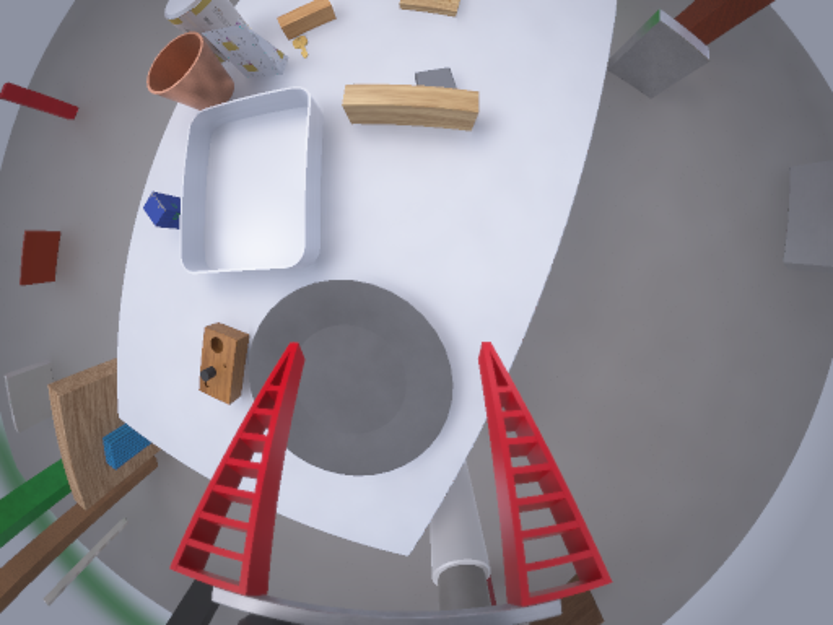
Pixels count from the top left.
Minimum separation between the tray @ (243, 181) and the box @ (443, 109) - 3.2 centimeters
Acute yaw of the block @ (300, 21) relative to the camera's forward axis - 63 deg
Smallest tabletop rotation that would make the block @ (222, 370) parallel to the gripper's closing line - 73 deg
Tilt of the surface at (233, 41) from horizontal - 90 deg
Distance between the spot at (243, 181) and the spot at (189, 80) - 13.6 centimeters
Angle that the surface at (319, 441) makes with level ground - 22 deg
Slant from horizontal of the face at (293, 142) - 0 deg
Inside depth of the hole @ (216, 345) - 1.4 centimeters
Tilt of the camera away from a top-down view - 9 deg
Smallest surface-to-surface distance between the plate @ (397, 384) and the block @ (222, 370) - 1.4 centimeters
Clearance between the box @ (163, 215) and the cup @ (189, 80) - 10.6 centimeters
